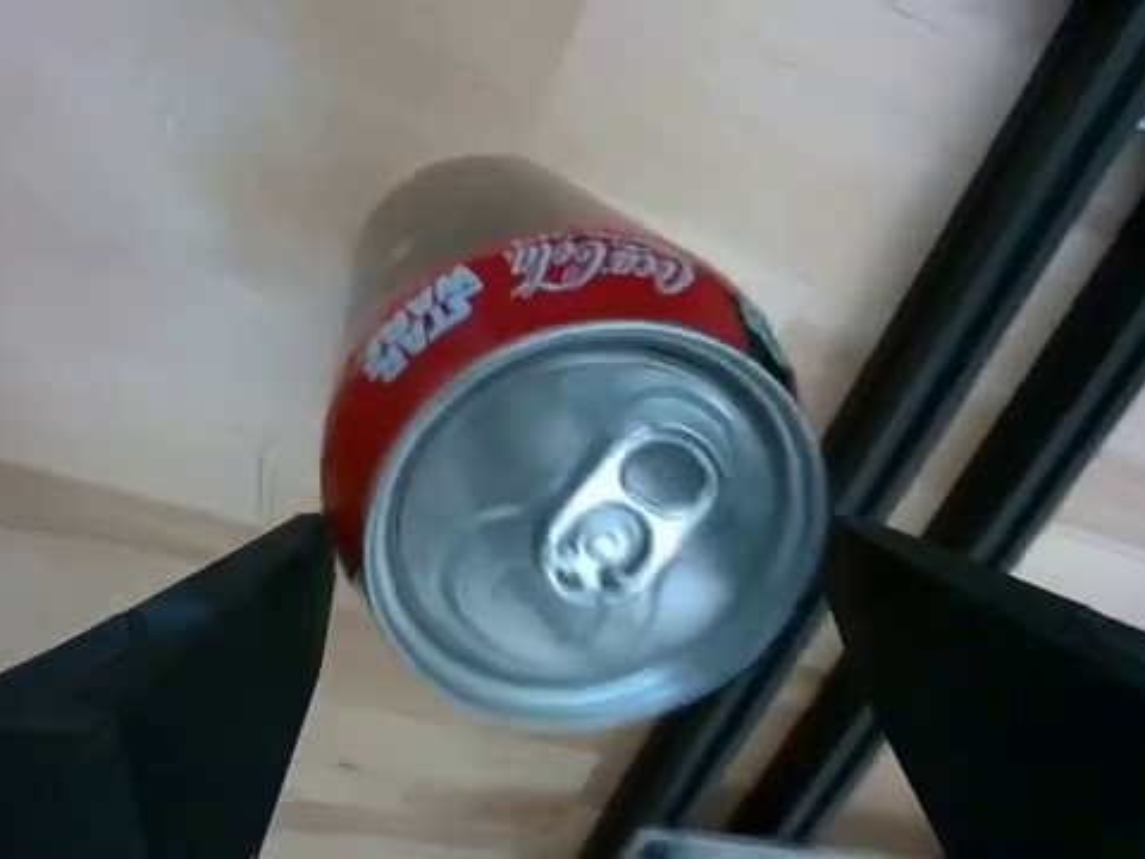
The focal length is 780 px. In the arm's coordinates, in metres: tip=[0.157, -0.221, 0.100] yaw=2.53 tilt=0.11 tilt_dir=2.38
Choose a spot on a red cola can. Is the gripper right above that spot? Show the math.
Red cola can: pixel (573, 485)
Spot straight below the gripper: (600, 557)
Offset right in the image ≈ -0.006 m
Offset up in the image ≈ 0.018 m
Image right, in the arm's axes = (cos(yaw), sin(yaw)) = (cos(2.53), sin(2.53)) = (-0.819, 0.574)
Image up, in the arm's axes = (-sin(yaw), cos(yaw)) = (-0.574, -0.819)
Move = offset right · image right + offset up · image up = -0.006 · (-0.819, 0.574) + 0.018 · (-0.574, -0.819) = (-0.005, -0.018) m
New position = tip + move = (0.157, -0.221) + (-0.005, -0.018) = (0.152, -0.239) m
Distance to move = √((-0.005)² + (-0.018)²) = 0.019 m
Lined up (within 0.02 m)? 0.019 < 0.02, so yes
